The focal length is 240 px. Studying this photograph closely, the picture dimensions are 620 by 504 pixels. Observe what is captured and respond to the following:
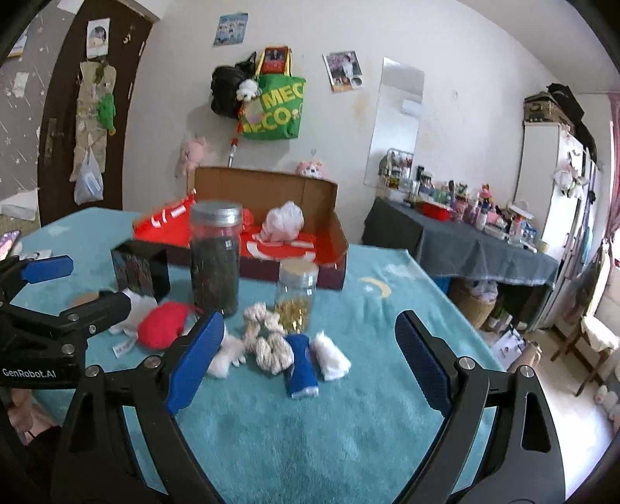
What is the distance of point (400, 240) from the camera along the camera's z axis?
3.213 ft

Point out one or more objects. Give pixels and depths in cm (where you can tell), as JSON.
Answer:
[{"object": "blue-and-white roll", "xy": [302, 366], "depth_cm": 19.4}, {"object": "white puff", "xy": [285, 218], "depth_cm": 49.8}, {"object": "cream rope scrunchie", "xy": [267, 341]}, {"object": "cluttered side table", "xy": [465, 240], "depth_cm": 81.8}, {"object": "white roll", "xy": [331, 354], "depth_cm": 20.5}, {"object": "small glass jar", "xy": [296, 292]}]

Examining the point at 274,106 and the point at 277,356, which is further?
the point at 274,106

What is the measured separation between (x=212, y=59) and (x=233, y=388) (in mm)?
1731

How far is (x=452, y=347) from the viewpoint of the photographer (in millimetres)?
251

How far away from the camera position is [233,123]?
1.278 metres

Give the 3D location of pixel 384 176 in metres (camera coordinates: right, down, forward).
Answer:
(0.476, -0.443, 1.395)

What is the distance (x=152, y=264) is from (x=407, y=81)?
1.645m

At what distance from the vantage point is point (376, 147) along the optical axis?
4.378ft

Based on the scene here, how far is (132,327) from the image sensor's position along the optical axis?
7.58 inches

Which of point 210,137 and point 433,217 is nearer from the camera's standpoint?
point 433,217

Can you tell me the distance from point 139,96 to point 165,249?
5.816ft

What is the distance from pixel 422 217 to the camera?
1.020 meters

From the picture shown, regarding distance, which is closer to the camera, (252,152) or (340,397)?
(340,397)

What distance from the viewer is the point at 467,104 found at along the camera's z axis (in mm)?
1181

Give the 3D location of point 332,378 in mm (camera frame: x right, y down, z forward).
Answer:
(22, 119, 194)

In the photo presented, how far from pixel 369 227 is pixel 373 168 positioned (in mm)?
370

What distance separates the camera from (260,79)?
103.4 centimetres
